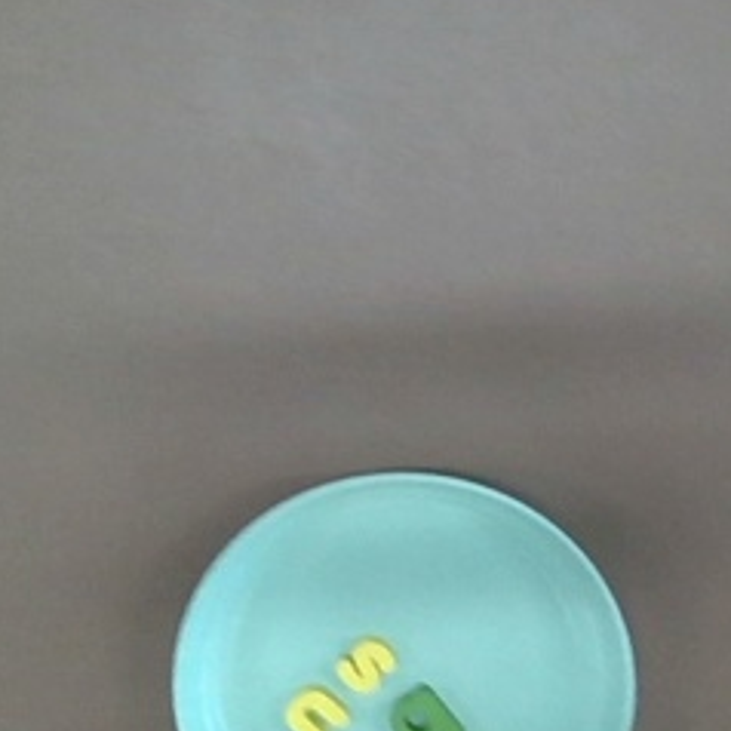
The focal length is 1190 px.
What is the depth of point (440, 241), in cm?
49.7
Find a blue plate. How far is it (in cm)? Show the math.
Location: (406, 664)
Edges: (176, 688), (634, 688)
Apparent size = 634 − 176 = 458 px
Physical size ≈ 19.7 cm
Depth = focal length × physical size / apparent size = 1190 × 19.7 / 458 = 51.2 cm
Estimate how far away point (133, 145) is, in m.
0.488
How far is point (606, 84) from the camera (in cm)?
48.4
